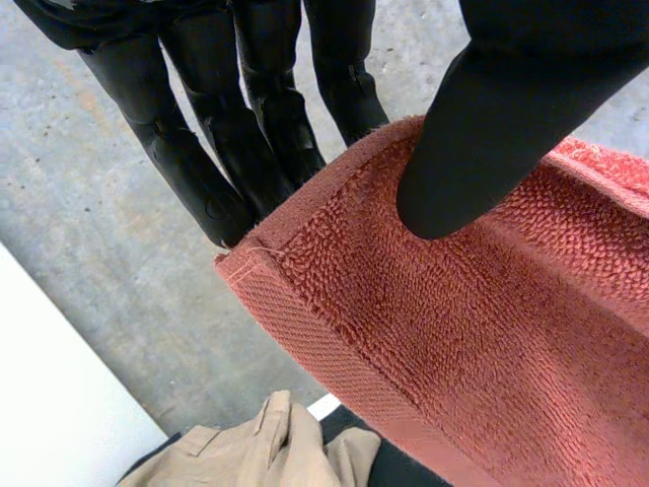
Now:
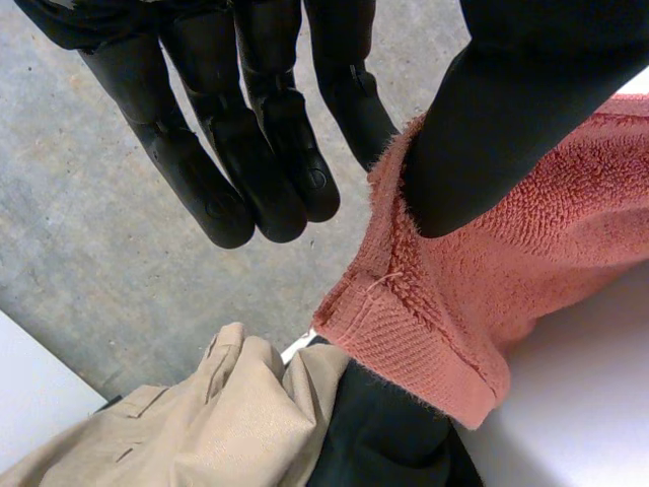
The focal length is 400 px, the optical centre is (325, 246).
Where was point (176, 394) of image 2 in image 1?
[230, 441]
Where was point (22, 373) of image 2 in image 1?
[104, 404]
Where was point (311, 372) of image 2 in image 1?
[353, 459]
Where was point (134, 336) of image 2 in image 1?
[190, 379]
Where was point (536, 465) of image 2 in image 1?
out of view
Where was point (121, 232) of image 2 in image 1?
[192, 294]
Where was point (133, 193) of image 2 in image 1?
[206, 263]
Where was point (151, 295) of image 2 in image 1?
[209, 347]
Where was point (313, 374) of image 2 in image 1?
[354, 461]
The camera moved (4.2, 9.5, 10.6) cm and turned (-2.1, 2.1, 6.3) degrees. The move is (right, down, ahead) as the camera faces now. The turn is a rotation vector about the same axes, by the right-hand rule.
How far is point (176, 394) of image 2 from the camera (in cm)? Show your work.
Same point in image 1: (230, 441)
Lens distortion: small
Corrected for the turn = (230, 441) rotated by (2.1, -2.1, -6.3) degrees = (237, 435)
Parallax in x = 237 − 176 = 61 px
Pixels from centre = 237 − 325 = -88 px
Depth = (focal length × move right − pixels from centre × move ahead) ÷ parallax = (400 × 4.2 − (-88) × 10.6) ÷ 61 = (1680 − (-932.8)) ÷ 61 = 2612.8 ÷ 61 = 42.8 cm
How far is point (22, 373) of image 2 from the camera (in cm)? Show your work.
Same point in image 1: (104, 404)
Lens distortion: small
Corrected for the turn = (104, 404) rotated by (2.1, -2.1, -6.3) degrees = (106, 414)
Parallax in x = 106 − 22 = 84 px
Pixels from centre = 106 − 325 = -219 px
Depth = (focal length × move right − pixels from centre × move ahead) ÷ parallax = (400 × 4.2 − (-219) × 10.6) ÷ 84 = (1680 − (-2321.4)) ÷ 84 = 4001.4 ÷ 84 = 47.6 cm
